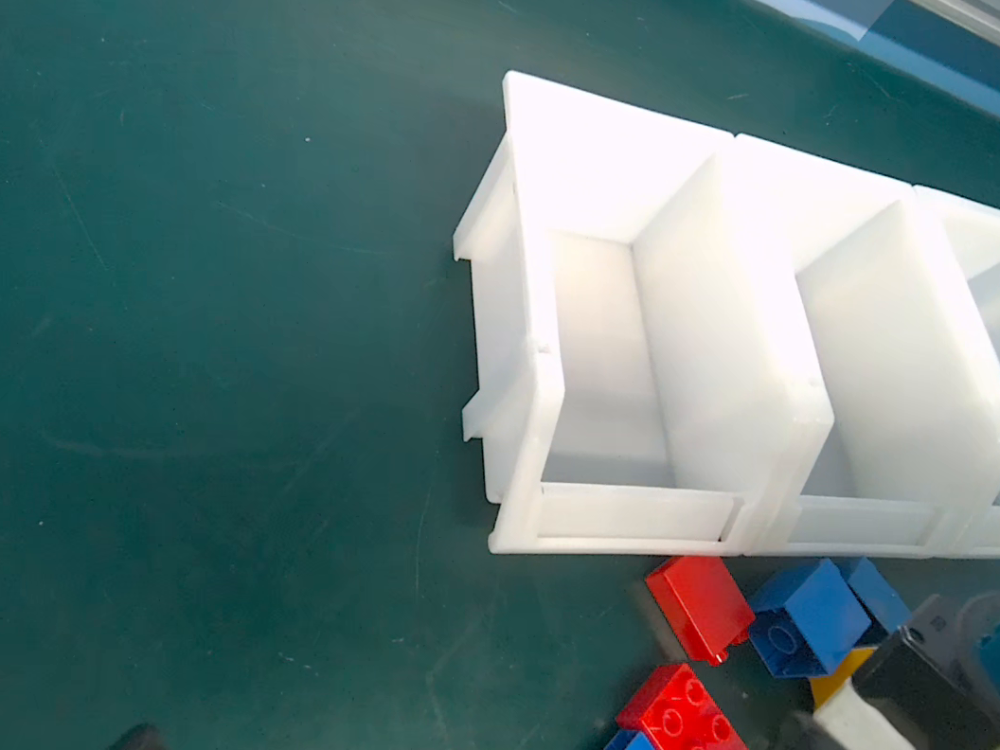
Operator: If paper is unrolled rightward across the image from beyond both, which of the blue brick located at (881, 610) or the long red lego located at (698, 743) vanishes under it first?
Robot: The long red lego.
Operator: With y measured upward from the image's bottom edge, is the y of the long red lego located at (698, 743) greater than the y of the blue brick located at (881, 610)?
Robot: No.
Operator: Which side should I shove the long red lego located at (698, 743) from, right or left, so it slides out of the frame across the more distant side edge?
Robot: Right.
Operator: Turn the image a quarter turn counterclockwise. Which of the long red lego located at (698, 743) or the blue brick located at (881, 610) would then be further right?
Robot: The long red lego.
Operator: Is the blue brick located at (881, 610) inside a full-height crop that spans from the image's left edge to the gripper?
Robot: No.
